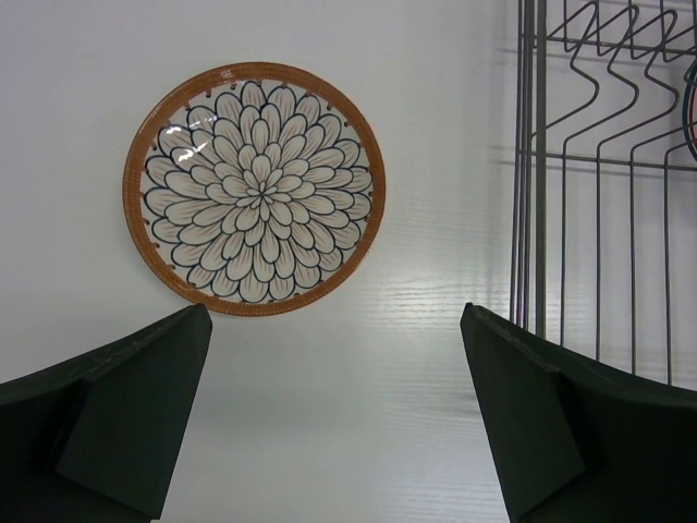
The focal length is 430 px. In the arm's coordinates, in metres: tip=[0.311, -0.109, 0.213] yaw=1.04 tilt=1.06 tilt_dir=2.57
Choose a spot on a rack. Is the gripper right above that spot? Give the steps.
Rack: at (606, 163)
Where the gripper would land: (326, 330)
Error right in the image ≈ 0.251 m
Error up in the image ≈ 0.146 m
Image right, in the arm's axes = (cos(yaw), sin(yaw)) = (cos(1.04), sin(1.04)) = (0.506, 0.862)
Image up, in the arm's axes = (-sin(yaw), cos(yaw)) = (-0.862, 0.506)
Move = error right × image right + error up × image up = 0.251 × (0.506, 0.862) + 0.146 × (-0.862, 0.506) = (0.001, 0.290) m
Goal = tip + move = (0.311, -0.109) + (0.001, 0.290) = (0.312, 0.181) m
Length of the move = √(0.001² + 0.290²) = 0.290 m
Lined up (within 0.02 m)? 0.290 ≥ 0.02, so no
